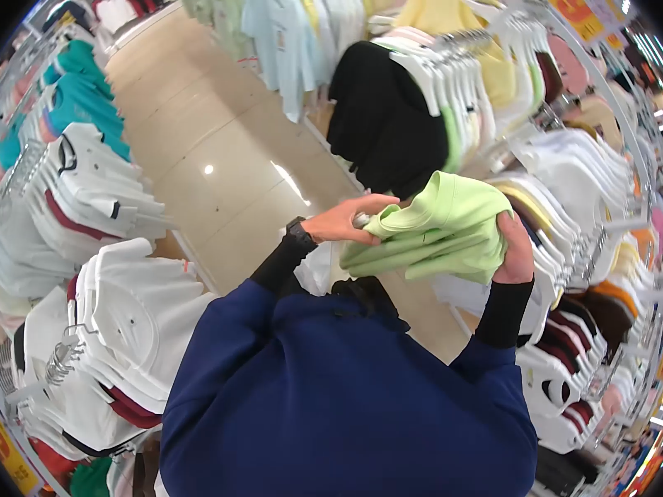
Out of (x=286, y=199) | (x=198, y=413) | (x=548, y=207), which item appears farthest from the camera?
(x=286, y=199)

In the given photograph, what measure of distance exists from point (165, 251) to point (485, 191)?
1.582 meters

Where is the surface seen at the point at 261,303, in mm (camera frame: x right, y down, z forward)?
(-116, 91, 404)

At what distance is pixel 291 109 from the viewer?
972 mm

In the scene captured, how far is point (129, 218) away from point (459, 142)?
964mm

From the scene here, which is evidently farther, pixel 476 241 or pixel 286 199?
pixel 286 199

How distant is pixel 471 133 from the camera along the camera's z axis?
1.642 ft

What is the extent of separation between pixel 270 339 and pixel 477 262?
310 millimetres

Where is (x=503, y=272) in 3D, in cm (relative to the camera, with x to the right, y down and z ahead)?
(20.6, 2.7, 25.3)

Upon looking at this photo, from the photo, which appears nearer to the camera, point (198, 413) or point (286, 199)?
point (198, 413)

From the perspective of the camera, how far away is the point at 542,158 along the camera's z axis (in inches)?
17.57

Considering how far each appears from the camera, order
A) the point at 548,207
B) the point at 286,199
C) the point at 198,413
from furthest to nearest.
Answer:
the point at 286,199
the point at 548,207
the point at 198,413

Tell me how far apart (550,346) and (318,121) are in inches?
56.85

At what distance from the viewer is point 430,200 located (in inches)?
8.55

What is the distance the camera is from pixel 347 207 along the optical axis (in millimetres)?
410

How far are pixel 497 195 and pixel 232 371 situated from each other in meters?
0.367

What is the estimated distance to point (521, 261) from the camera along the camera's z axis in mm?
214

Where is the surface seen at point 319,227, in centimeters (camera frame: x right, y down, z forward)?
(-1.9, -3.3, 39.9)

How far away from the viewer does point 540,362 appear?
57.8 cm

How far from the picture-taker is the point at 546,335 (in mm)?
562

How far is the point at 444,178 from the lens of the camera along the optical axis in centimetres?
20.9

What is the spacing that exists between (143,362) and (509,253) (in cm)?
65.7
